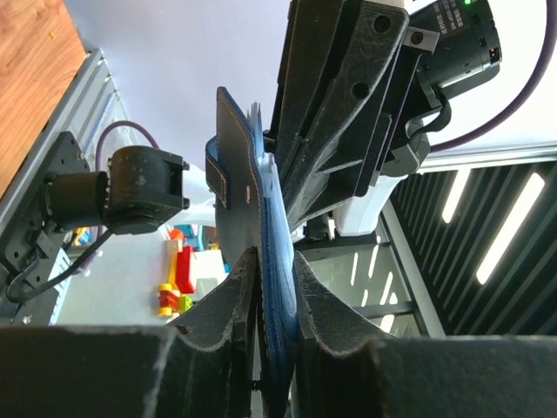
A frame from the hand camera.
Query: quick q: pixel (21, 293) under 800 mm from the cam? Return a boolean.
Result: true
Query: How far into the scene is pixel (439, 267), counting from the camera?
Result: 3983 mm
Query: Roughly how far is pixel (69, 228) from pixel (97, 69) in the actual scene?
Result: 307 mm
